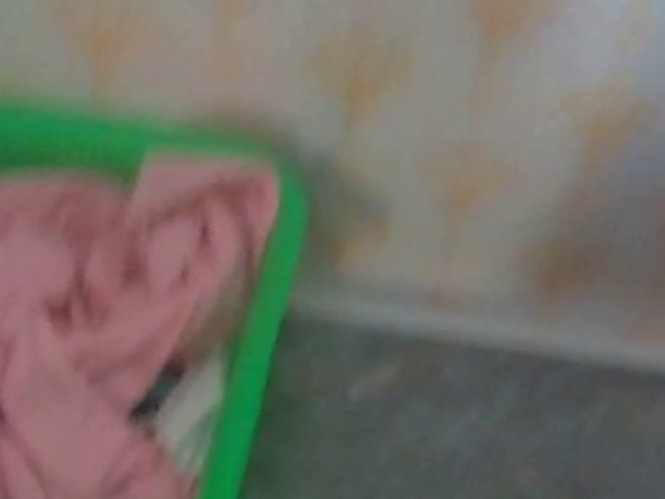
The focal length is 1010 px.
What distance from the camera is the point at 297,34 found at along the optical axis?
1.842 ft

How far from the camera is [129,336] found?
0.532 m

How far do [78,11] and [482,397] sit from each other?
1.044 feet

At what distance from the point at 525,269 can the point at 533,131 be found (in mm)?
112

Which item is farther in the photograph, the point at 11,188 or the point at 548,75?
the point at 11,188

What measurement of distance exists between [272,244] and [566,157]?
0.178m

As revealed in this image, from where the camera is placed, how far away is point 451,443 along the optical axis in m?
0.590

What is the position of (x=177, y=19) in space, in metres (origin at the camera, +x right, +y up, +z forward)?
(-0.080, 0.124, 0.569)

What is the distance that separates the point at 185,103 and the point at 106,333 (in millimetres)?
150

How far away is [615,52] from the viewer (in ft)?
1.741

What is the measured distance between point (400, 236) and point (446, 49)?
144 millimetres

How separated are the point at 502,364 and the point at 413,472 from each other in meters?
0.102

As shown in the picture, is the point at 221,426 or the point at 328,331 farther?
the point at 328,331

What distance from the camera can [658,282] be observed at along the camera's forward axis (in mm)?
640

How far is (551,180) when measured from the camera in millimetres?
598

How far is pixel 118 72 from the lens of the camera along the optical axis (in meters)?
0.602

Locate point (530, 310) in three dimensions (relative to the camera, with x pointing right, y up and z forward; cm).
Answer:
(13.5, -4.2, 67.0)

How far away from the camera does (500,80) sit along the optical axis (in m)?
0.558

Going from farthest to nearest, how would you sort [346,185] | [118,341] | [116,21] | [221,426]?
[346,185], [116,21], [118,341], [221,426]

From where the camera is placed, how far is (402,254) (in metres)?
0.662

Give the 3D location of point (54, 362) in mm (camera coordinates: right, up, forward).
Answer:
(-133, -56, 523)

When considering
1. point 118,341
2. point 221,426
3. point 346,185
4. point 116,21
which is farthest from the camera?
point 346,185

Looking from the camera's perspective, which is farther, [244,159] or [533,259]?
[533,259]
